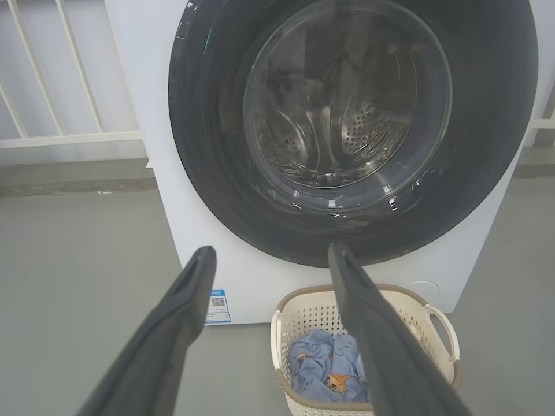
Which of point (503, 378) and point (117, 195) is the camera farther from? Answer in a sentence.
The farther one is point (117, 195).

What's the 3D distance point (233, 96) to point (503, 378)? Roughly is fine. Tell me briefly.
Straight line: 27 inches.

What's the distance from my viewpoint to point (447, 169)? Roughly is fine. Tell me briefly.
Maybe 16 inches.

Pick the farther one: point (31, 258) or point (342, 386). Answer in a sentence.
Point (31, 258) is the farther one.

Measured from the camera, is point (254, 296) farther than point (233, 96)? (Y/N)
Y.

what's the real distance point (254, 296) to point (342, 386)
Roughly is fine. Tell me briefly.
About 9 inches apart.

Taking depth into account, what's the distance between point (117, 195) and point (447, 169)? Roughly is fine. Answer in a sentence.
It comes to 48 inches.

